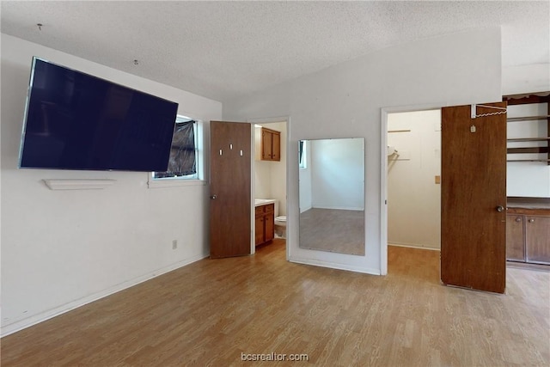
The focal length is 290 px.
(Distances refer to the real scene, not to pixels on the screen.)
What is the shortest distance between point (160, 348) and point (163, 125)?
219 cm

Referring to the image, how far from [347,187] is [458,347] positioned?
2.08m

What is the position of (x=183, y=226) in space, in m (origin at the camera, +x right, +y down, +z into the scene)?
(-1.27, 0.60, 4.00)

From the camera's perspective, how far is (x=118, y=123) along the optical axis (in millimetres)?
2746

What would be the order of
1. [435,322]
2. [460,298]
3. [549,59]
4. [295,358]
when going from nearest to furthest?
[295,358] < [435,322] < [460,298] < [549,59]

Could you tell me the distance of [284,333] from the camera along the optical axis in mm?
2322

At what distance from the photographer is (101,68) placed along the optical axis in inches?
117

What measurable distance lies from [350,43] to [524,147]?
311 centimetres

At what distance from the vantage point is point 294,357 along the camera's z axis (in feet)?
6.60

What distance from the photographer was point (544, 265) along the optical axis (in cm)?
372

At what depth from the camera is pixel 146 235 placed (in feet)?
11.4

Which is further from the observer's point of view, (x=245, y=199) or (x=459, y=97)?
(x=245, y=199)

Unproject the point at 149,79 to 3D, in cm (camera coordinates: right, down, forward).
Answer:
(-151, -125, 346)

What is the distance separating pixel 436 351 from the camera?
2068 millimetres

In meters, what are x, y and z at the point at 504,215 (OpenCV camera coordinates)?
(2.37, 0.33, 2.97)

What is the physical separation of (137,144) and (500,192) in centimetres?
380

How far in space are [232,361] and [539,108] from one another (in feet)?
16.7

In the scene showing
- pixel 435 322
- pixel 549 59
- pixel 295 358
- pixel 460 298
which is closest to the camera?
pixel 295 358

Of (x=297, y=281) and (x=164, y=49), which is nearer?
(x=164, y=49)

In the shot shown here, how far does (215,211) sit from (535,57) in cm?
487

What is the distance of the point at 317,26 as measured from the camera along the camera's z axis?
2781mm

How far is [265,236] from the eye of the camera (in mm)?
5102
